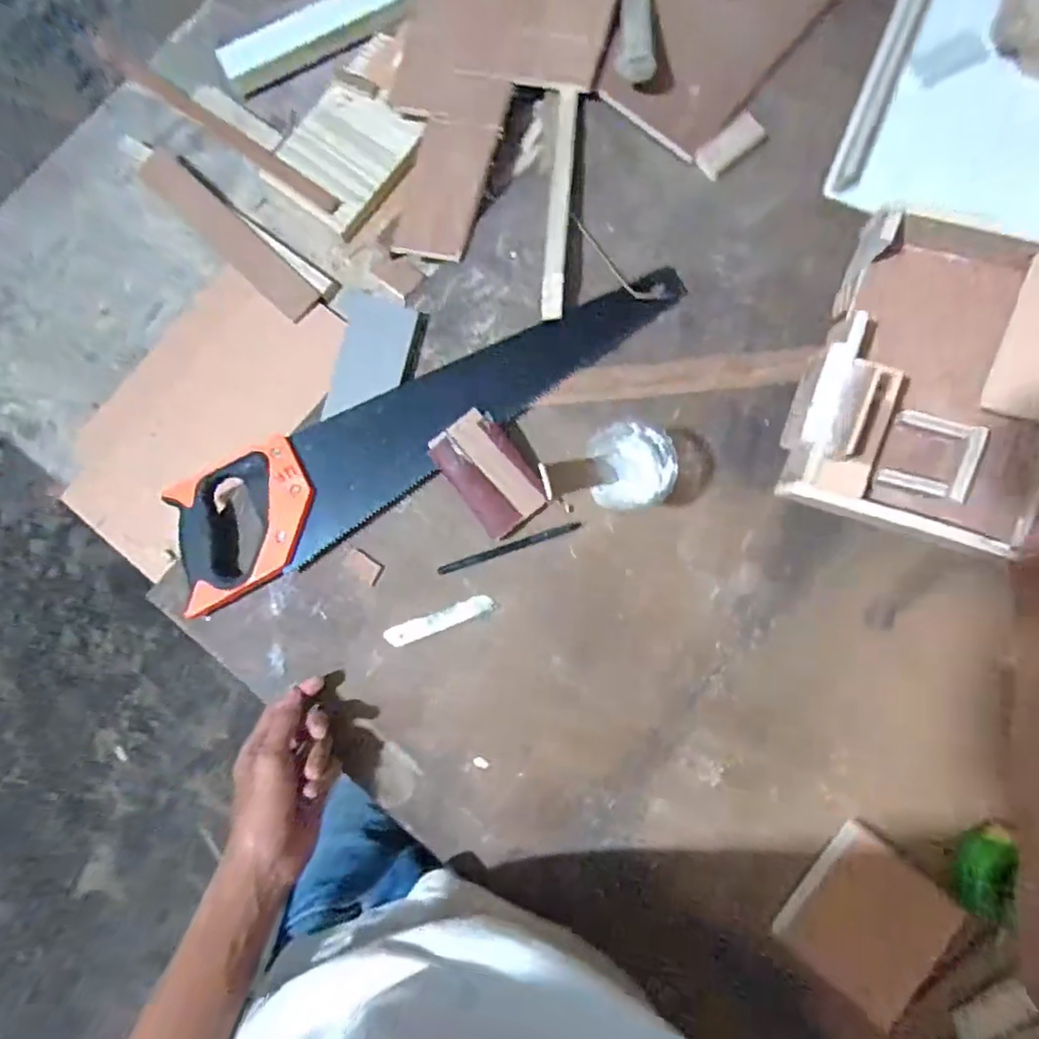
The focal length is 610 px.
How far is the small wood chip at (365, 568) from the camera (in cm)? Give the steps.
Endpoints: (350, 553), (380, 577)
Actual size ≈ 3.5 cm
Apparent size = sqrt((380 - 350)^2 + (577 - 553)^2) = 38 px
Distance = focal length * actual size / apparent size = 610 * 3.5 / 38 = 56.2 cm
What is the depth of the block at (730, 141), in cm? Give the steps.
Endpoints: (700, 170), (758, 121)
Actual size ≈ 7.4 cm
Apparent size = sqrt((758 - 700)^2 + (170 - 121)^2) = 76 px
Distance = focal length * actual size / apparent size = 610 * 7.4 / 76 = 59.4 cm
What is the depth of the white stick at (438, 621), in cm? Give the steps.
Endpoints: (385, 641), (493, 601)
Actual size ≈ 10.5 cm
Apparent size = sqrt((493 - 385)^2 + (641 - 601)^2) = 115 px
Distance = focal length * actual size / apparent size = 610 * 10.5 / 115 = 55.7 cm
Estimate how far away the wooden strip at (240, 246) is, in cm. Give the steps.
Endpoints: (145, 154), (309, 312)
Actual size ≈ 23.7 cm
Apparent size = sqrt((309 - 145)^2 + (312 - 154)^2) = 228 px
Distance = focal length * actual size / apparent size = 610 * 23.7 / 228 = 63.4 cm
